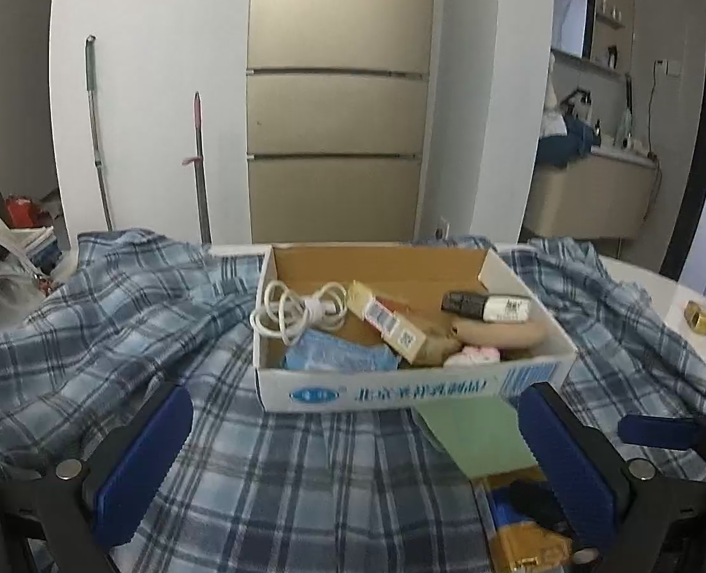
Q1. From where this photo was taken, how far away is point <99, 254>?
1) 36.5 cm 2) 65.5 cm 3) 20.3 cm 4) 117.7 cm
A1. 1

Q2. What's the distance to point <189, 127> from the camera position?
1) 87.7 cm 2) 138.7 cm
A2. 2

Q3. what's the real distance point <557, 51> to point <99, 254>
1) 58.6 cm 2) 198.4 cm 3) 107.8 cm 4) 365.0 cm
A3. 2

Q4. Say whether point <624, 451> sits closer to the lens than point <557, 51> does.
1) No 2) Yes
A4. 2

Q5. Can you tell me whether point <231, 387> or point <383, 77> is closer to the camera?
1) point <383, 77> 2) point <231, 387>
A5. 2

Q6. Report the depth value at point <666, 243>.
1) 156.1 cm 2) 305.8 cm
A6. 1

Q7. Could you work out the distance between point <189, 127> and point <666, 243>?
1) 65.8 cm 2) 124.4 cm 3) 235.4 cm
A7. 3

